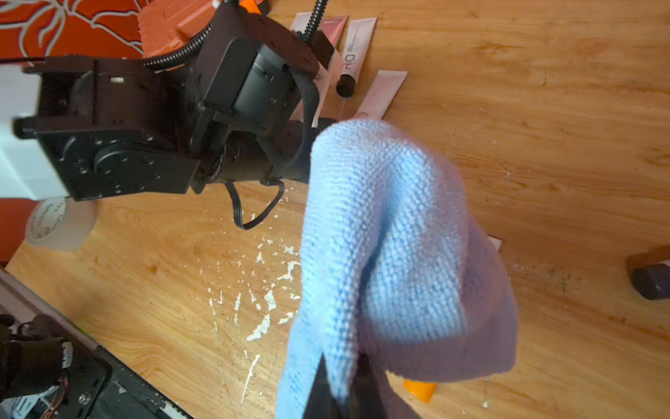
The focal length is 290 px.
The surface at (68, 286) is at a depth of 51 centimeters.
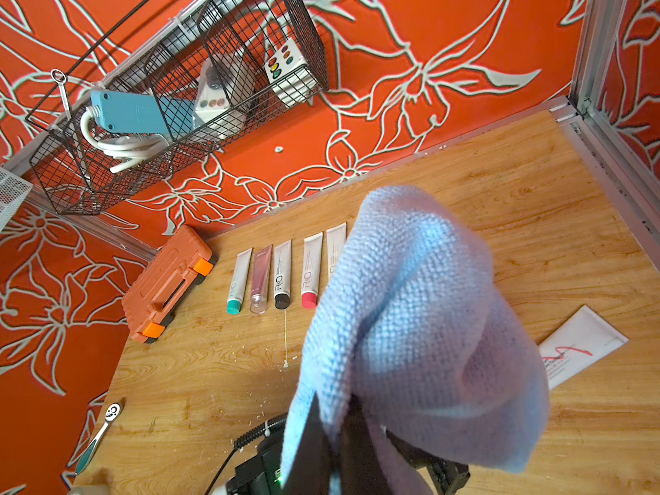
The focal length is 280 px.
The surface at (628, 233) is at a depth of 36 centimeters.
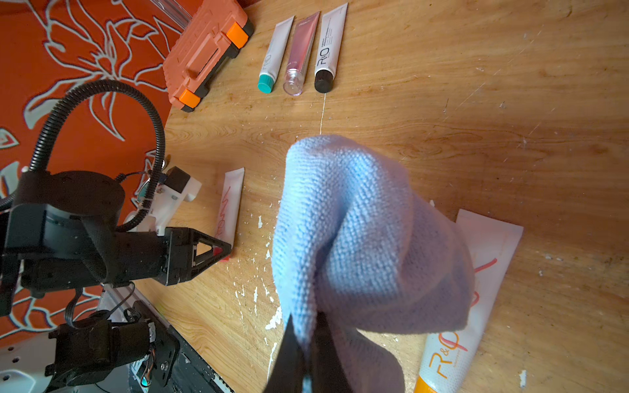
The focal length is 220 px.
The surface at (244, 309) is at a depth of 34 centimeters.
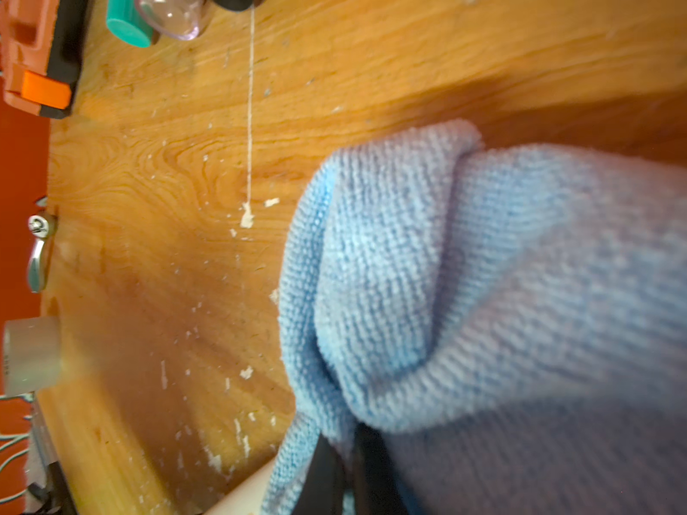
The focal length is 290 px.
The surface at (38, 125) is at a depth of 49 centimeters.
